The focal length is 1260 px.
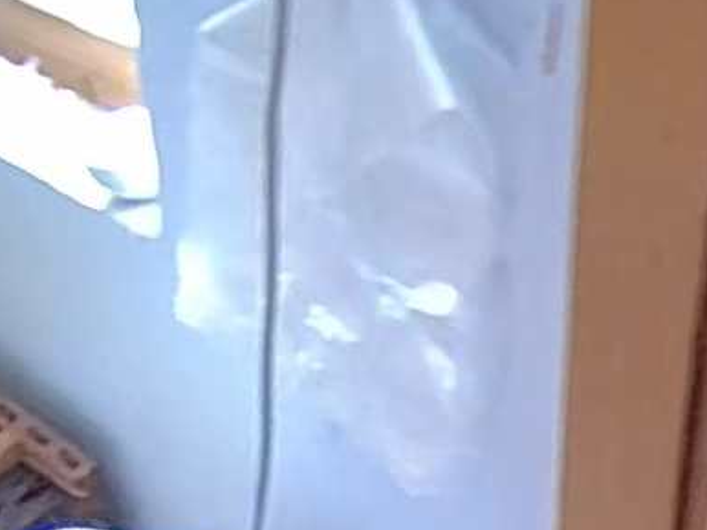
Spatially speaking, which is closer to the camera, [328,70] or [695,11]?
[695,11]

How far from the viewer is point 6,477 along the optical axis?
1153mm

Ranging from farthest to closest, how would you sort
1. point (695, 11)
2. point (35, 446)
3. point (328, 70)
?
point (35, 446) > point (328, 70) > point (695, 11)

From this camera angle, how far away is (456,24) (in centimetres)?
65.0

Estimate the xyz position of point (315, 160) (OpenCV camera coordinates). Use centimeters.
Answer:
(-2.0, -5.8, 70.6)

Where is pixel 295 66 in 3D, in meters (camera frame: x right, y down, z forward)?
(-0.030, -0.105, 0.681)

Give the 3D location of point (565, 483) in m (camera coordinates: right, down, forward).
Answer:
(0.094, 0.097, 0.552)

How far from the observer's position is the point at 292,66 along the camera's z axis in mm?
680

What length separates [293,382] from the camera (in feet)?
2.509

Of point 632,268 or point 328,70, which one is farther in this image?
point 328,70

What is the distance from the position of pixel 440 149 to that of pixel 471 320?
3.56 inches

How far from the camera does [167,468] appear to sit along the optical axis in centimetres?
118.4

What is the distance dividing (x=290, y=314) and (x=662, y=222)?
1.066 ft

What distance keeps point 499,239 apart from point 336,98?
136 millimetres

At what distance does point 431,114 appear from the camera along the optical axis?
2.015 ft

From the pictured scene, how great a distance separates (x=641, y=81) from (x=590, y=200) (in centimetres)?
5.6

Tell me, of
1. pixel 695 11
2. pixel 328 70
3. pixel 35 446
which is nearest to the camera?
pixel 695 11

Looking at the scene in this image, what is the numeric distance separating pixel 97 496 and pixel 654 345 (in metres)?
0.804

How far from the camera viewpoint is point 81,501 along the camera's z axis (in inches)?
45.90

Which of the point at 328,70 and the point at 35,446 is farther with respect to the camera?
the point at 35,446

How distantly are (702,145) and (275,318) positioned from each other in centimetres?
35.4

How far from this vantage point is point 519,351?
2.116 ft

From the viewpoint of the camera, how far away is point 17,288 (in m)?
1.256
